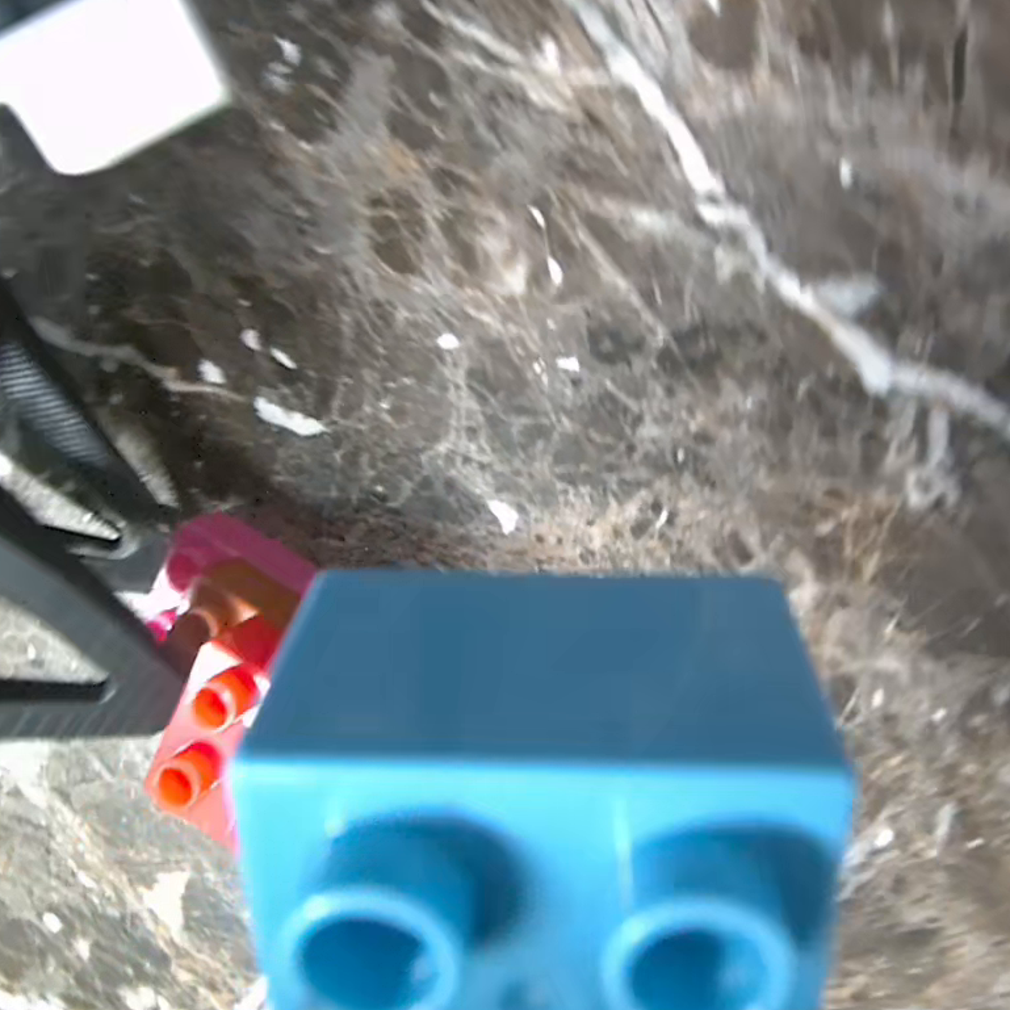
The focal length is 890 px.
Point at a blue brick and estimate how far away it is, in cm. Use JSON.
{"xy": [543, 783], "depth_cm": 4.4}
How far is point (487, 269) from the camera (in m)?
0.21
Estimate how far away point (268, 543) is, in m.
0.21
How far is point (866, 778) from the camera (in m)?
0.20
